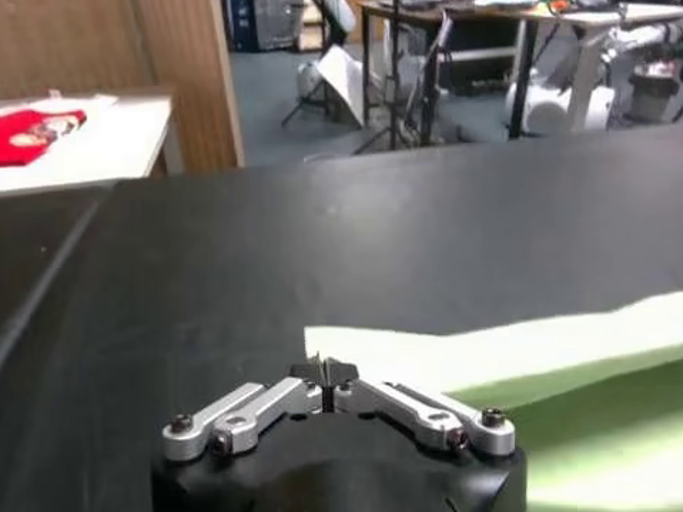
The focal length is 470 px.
From this vantage point, how far off is point (300, 32)? Give it in meters.
5.313
Would you say point (605, 153) sits under 0.3 metres away from the camera?
no
I want to know how far point (47, 84) is from the camera. Give it in meters.
1.163
Tell me the distance between the camera and point (63, 191). Give it in meters.
0.556
